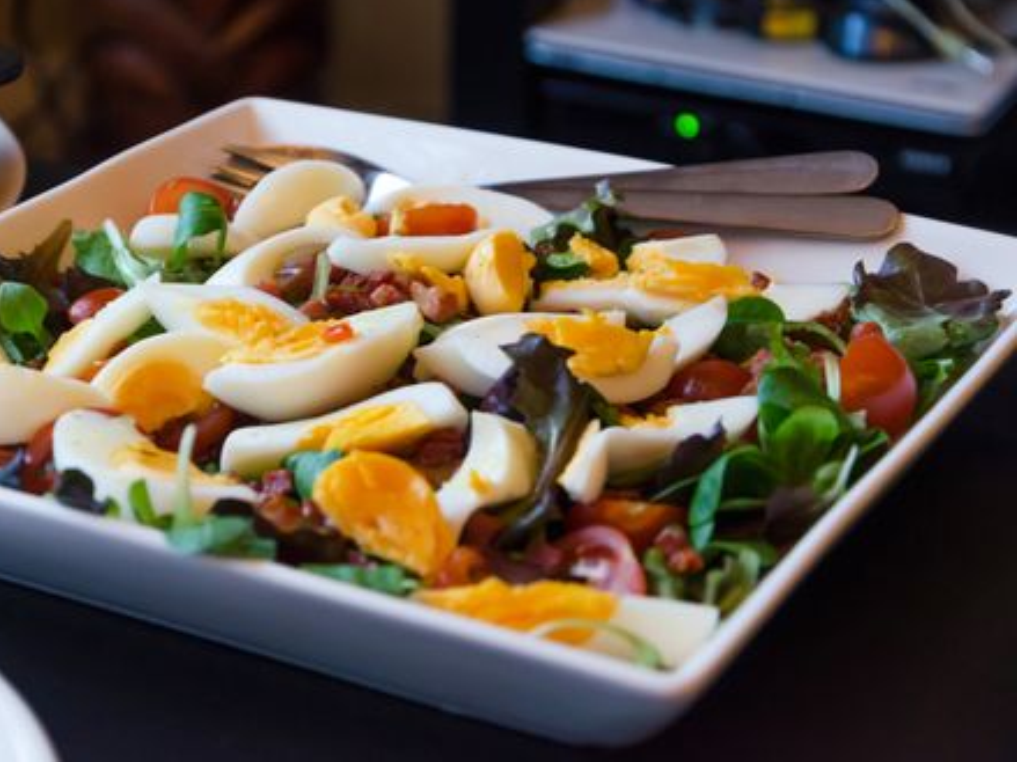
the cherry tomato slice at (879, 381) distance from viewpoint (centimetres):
65.8
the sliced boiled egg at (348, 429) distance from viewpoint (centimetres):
63.1
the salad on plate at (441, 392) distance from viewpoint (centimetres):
64.1
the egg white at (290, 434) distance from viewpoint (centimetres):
63.5
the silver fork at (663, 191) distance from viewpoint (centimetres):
76.8
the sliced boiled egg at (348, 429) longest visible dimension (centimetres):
5.6
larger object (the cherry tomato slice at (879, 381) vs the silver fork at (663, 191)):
silver fork
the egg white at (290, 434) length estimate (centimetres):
5.5
